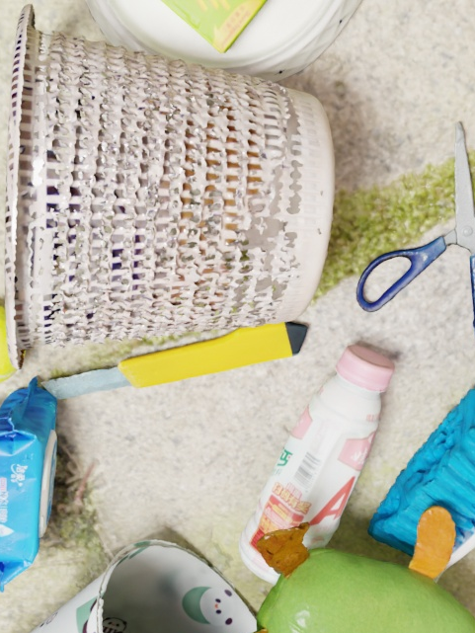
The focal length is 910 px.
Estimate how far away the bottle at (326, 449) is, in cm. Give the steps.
Endpoints: (376, 351), (264, 581)
Actual size: about 20.0 cm
Size in the image = sqrt((376 - 264)^2 + (581 - 351)^2) = 256 px
Depth = focal length * actual size / size in the image = 910 * 20.0 / 256 = 71.1 cm
